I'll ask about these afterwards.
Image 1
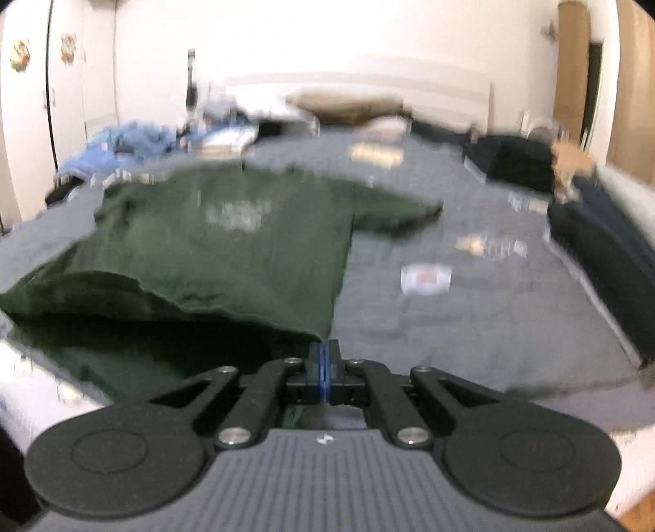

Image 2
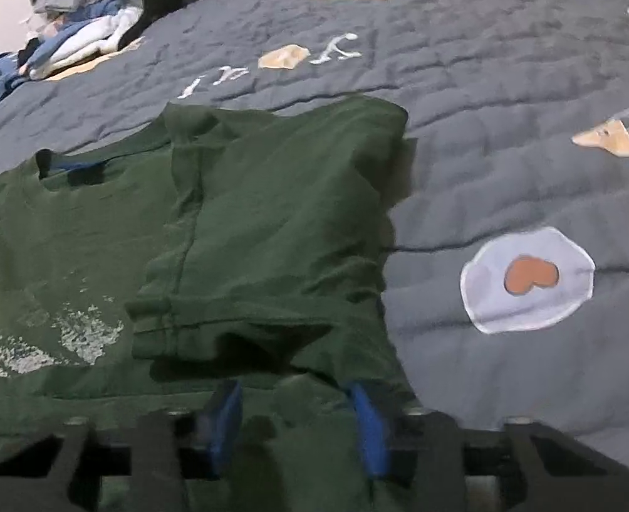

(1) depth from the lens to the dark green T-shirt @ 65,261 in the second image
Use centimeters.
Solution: approximately 27.9 centimetres
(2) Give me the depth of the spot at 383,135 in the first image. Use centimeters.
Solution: approximately 133.7 centimetres
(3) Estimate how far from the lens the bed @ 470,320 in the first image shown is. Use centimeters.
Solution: approximately 30.6 centimetres
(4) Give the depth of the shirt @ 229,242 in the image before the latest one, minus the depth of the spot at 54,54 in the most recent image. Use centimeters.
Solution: -41.9 centimetres
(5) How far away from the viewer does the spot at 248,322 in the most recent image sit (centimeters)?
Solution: approximately 17.4 centimetres
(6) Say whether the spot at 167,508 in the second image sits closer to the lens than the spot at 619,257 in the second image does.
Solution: yep
